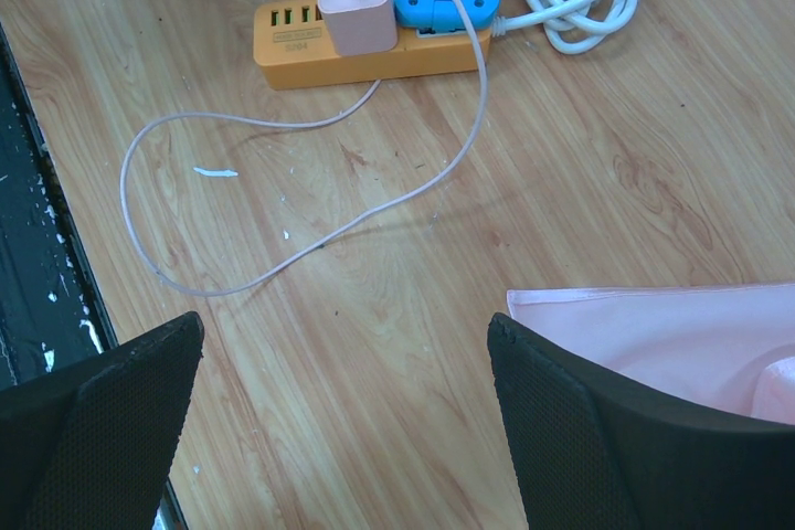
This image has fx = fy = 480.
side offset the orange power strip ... Left by 3.7 centimetres.
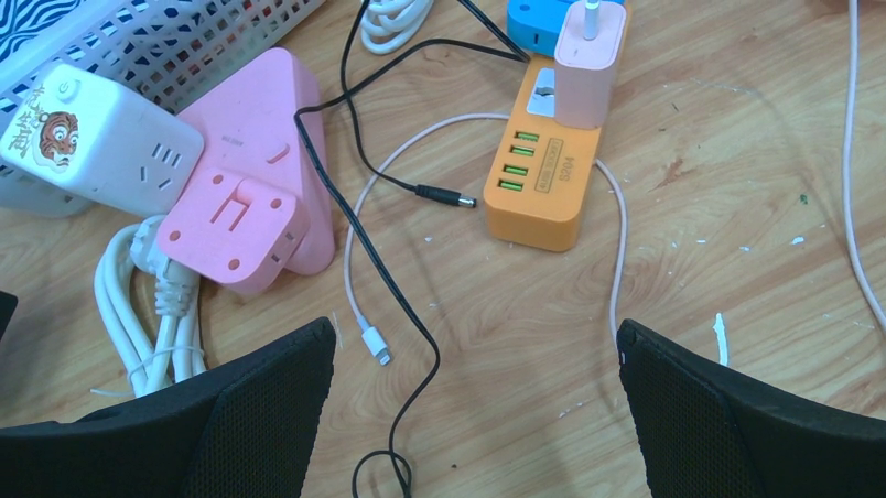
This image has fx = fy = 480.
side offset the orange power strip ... Right by 3.5 centimetres.
